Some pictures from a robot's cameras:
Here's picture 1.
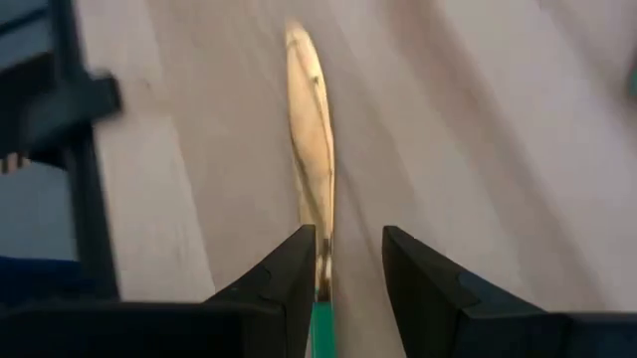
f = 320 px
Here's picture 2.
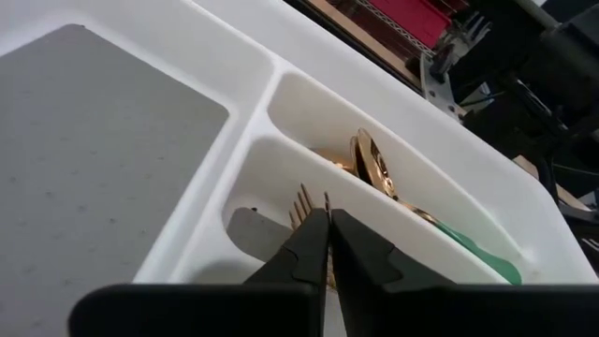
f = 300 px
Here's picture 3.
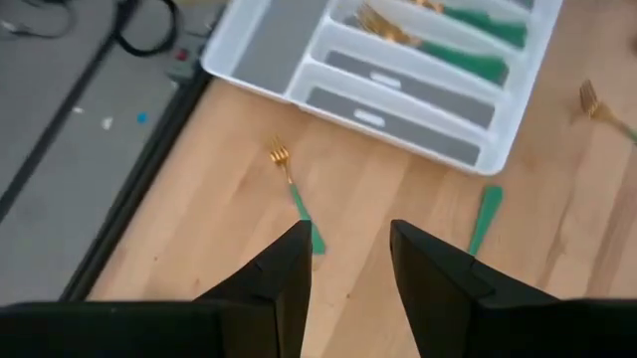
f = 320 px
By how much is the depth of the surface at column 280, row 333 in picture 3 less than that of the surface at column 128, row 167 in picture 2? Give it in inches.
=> 2.1
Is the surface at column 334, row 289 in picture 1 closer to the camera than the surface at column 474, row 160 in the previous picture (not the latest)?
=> yes
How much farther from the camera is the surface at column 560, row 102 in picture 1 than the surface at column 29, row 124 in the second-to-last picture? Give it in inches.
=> 0.8
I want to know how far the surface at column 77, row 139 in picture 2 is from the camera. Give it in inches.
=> 4.5
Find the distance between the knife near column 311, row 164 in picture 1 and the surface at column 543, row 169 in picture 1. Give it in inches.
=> 3.6
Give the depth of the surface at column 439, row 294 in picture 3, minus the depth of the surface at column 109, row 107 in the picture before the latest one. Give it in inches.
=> -2.3
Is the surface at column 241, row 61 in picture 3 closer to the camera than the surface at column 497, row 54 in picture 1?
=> no
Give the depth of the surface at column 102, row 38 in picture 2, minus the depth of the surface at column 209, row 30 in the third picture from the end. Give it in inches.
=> -0.9
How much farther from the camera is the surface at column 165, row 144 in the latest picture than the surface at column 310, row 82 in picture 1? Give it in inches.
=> 11.3
